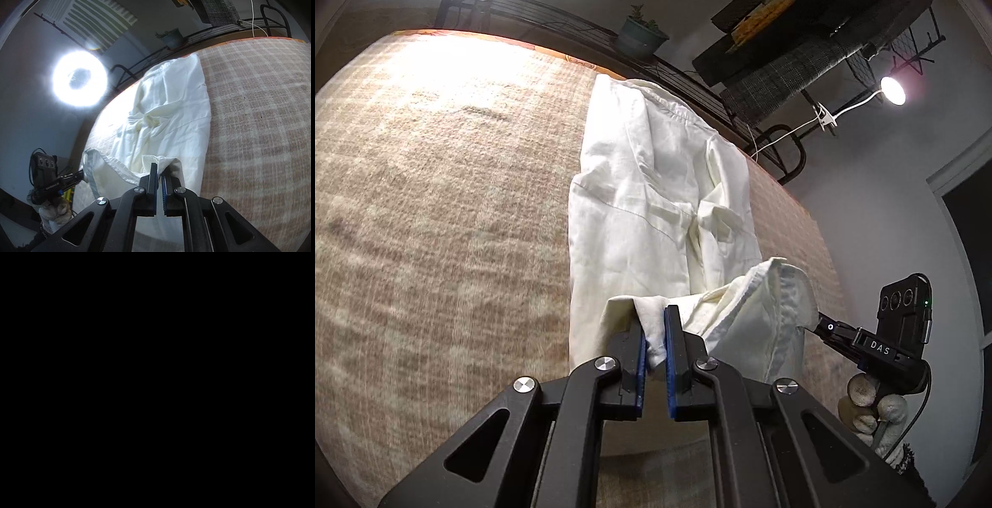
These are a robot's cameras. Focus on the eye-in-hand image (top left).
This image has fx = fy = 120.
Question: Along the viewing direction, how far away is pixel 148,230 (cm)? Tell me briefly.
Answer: Maybe 14.4cm.

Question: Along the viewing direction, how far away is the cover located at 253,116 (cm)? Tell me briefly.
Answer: Maybe 13.4cm.

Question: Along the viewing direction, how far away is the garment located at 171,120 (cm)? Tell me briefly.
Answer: Maybe 23.3cm.

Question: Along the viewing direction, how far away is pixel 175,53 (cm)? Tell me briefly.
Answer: Maybe 68.0cm.

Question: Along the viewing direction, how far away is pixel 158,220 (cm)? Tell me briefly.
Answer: Maybe 14.6cm.

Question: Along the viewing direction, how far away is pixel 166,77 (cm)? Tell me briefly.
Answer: Maybe 29.1cm.

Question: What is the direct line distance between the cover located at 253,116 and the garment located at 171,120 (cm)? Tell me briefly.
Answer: roughly 15.2cm

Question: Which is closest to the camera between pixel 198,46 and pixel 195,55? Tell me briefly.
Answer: Pixel 195,55, by the look of it.

